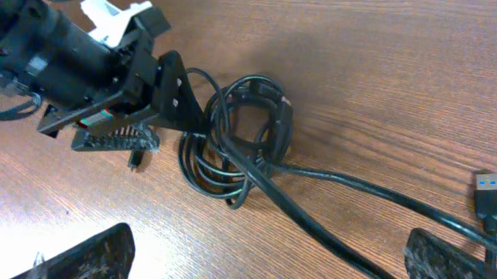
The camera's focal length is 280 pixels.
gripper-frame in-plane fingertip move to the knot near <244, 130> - left 30 mm, down 38 mm
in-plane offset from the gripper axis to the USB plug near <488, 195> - right 145 mm, down 38 mm
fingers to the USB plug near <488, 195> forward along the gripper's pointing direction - 83 mm
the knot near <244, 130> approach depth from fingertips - 197 mm
